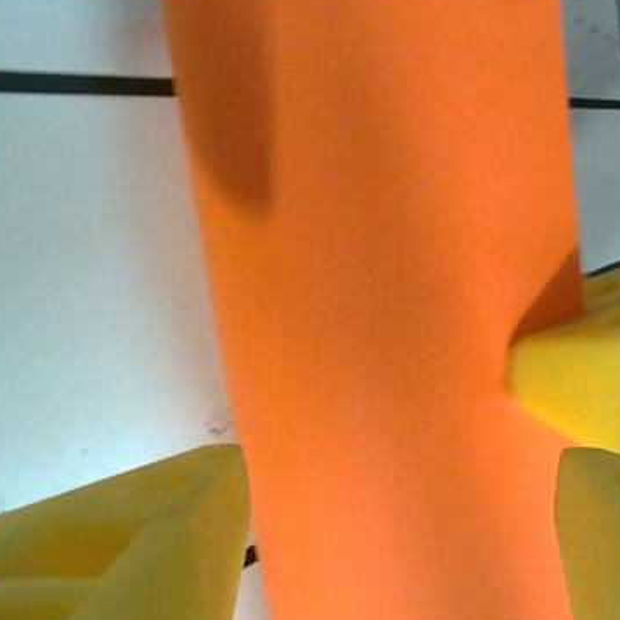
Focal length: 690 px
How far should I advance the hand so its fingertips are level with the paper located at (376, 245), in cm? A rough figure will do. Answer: 5 centimeters ahead.
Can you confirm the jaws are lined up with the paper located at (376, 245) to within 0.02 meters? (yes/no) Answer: Yes.
